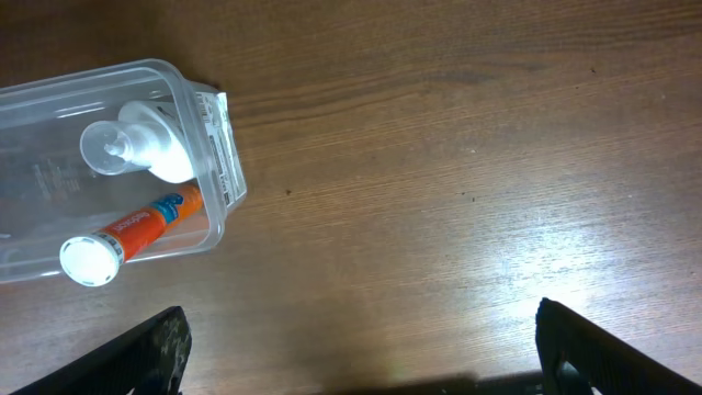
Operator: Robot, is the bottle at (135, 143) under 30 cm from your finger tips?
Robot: Yes
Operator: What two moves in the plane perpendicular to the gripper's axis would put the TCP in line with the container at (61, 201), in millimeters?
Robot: Left by 292 mm; down by 82 mm
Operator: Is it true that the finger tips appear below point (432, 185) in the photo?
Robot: Yes
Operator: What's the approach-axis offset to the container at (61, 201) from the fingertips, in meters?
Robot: 0.249 m
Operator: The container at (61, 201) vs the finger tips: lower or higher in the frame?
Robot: Higher
